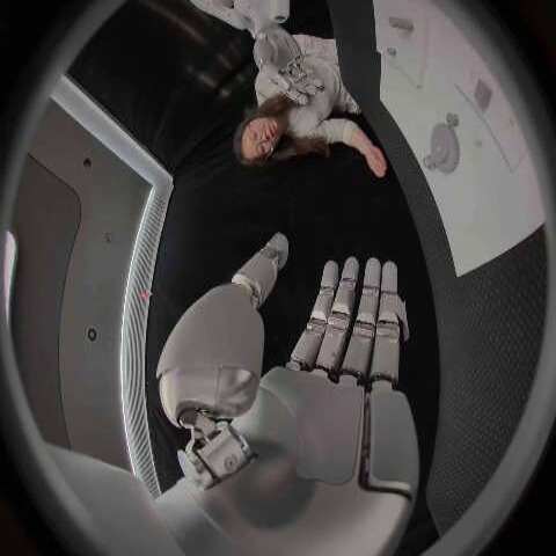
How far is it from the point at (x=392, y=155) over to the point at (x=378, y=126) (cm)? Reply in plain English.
The Euclidean distance from the point at (x=392, y=155) to the point at (x=378, y=126) measures 9.2 centimetres.
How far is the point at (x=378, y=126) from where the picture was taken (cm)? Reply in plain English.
Measured from the camera, the point at (x=378, y=126) is 30.8 centimetres away.
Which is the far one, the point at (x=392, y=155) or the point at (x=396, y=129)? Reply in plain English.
Given the point at (x=392, y=155) and the point at (x=396, y=129), the farther one from the lens is the point at (x=392, y=155).
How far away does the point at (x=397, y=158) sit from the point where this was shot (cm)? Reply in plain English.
In this image, the depth of the point at (x=397, y=158) is roughly 26.7 centimetres.
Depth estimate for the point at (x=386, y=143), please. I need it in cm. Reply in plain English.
The z-distance from the camera to the point at (x=386, y=143) is 29.8 centimetres.
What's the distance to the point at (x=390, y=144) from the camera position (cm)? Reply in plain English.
The scene depth at the point at (x=390, y=144) is 27.7 centimetres.
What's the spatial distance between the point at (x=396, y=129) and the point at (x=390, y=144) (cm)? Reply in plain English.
The distance from the point at (x=396, y=129) to the point at (x=390, y=144) is 5.3 centimetres.
